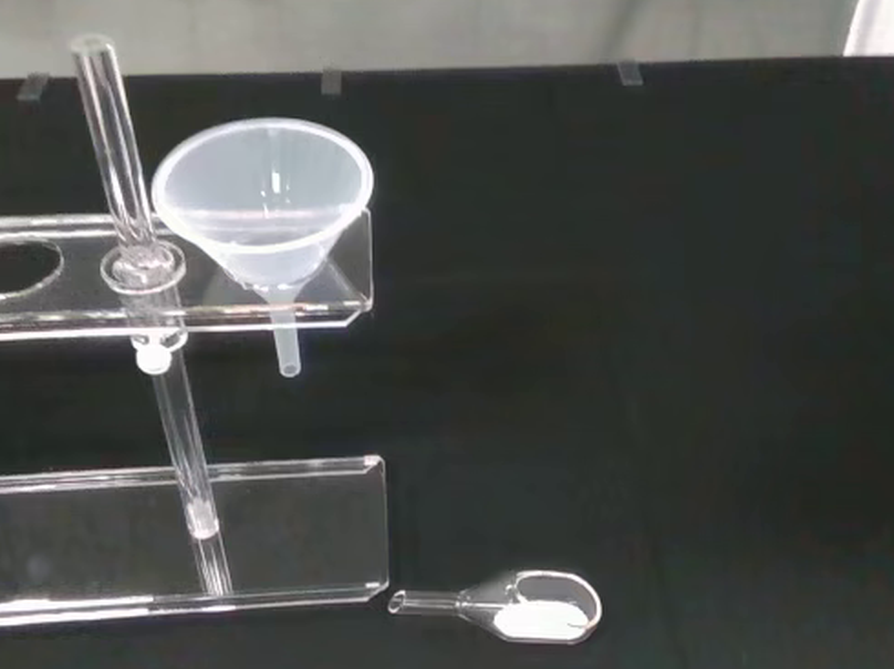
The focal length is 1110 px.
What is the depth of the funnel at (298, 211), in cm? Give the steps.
Actual span: about 7.8 cm
Opposite edges: (224, 269), (367, 159)
Span in the image = sqrt((367 - 224)^2 + (269 - 159)^2) = 180 px
Distance from the camera = focal length * actual span / span in the image = 1110 * 7.8 / 180 = 48.1 cm
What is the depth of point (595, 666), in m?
0.55
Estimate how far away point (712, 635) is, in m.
0.56
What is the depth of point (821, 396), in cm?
69.7
